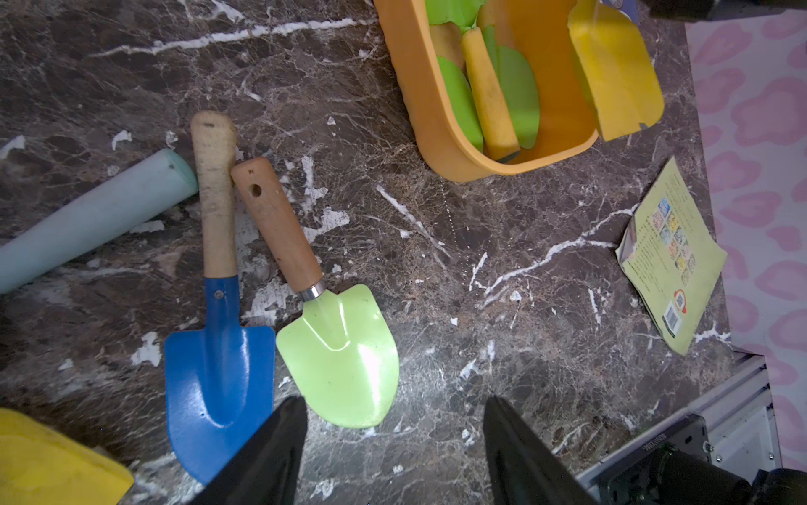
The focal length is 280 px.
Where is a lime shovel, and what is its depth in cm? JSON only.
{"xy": [337, 349], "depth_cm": 20.6}
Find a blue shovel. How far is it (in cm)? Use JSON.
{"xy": [220, 360], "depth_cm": 17.5}
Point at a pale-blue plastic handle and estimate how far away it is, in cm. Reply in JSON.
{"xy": [158, 183], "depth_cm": 15.0}
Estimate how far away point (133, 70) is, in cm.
17.4
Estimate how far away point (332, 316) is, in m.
0.203
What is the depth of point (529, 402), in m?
0.273
